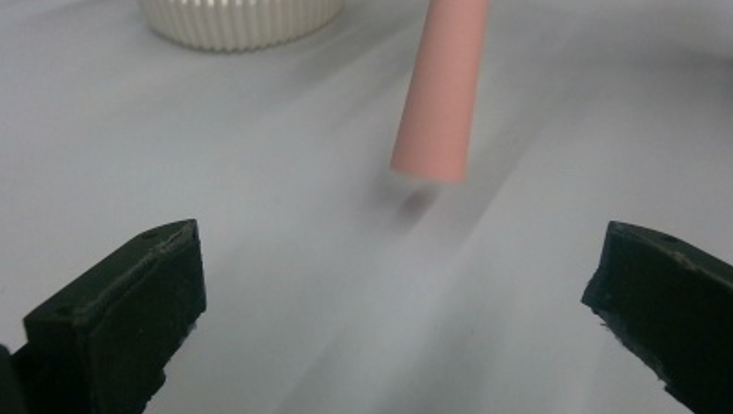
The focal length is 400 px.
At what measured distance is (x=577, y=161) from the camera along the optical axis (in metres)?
0.215

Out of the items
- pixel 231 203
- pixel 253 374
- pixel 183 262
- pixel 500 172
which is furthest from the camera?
pixel 500 172

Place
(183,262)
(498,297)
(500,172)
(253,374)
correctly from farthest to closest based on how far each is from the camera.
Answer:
(500,172), (498,297), (253,374), (183,262)

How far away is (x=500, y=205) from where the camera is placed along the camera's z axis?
0.624 ft

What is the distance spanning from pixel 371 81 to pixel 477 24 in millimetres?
104

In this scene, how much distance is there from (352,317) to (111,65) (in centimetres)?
21.9

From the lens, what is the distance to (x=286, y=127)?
21.5cm

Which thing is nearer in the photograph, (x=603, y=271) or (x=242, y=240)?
(x=603, y=271)

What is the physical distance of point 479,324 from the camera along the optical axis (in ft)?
0.493

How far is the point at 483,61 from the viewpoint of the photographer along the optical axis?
274 millimetres

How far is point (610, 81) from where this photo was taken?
26.9 cm

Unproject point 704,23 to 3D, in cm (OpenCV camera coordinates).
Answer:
(28.3, -15.4, 33.5)

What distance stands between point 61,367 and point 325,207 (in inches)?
5.16

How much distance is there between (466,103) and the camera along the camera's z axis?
6.13 inches

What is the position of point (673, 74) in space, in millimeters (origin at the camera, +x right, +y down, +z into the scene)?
(215, -93, 280)

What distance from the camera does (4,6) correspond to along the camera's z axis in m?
0.279

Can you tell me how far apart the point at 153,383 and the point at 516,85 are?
25.6 cm

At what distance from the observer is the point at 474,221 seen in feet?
0.598

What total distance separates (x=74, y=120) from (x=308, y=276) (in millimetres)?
158

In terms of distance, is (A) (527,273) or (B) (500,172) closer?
(A) (527,273)

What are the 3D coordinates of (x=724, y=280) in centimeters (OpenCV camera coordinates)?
(5.8, 1.2, 6.4)

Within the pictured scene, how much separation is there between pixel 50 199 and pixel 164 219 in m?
0.053

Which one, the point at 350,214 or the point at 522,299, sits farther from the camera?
the point at 350,214
